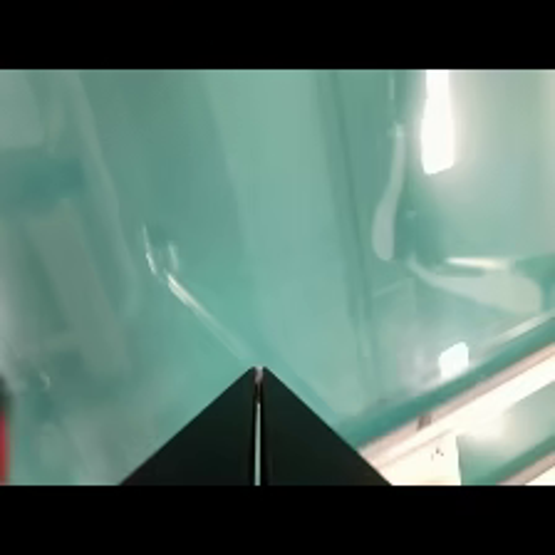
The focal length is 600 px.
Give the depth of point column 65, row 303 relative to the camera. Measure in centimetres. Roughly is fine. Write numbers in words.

Thirty-four centimetres

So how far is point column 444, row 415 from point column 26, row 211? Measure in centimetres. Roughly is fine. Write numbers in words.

Thirty-seven centimetres

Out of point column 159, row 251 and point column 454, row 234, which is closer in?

Point column 159, row 251

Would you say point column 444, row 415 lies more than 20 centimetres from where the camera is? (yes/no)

Yes

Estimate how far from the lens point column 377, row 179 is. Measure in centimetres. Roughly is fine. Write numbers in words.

Forty centimetres

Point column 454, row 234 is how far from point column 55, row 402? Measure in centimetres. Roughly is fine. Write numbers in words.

Thirty centimetres

